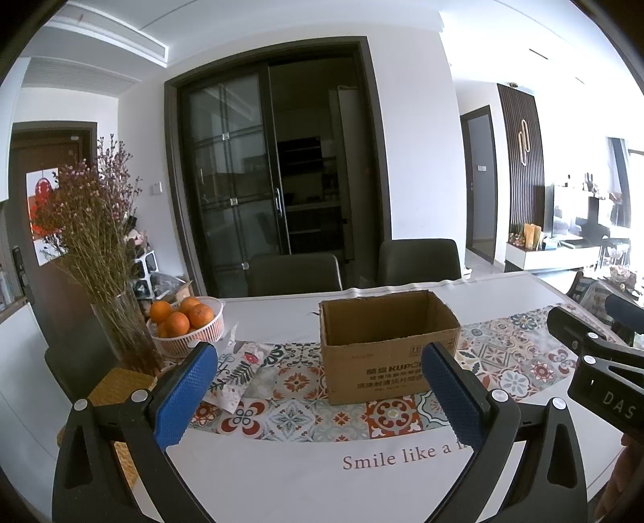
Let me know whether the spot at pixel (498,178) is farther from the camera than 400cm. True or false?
false

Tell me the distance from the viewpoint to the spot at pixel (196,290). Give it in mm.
I'd estimate 1846mm.

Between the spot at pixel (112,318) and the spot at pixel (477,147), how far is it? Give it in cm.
Somewhere around 413.6cm.

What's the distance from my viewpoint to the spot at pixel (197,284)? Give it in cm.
183.3cm or so.

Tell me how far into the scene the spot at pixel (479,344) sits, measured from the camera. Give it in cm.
I'd say 49.8cm.

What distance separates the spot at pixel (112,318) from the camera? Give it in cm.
Depth: 38.7cm.

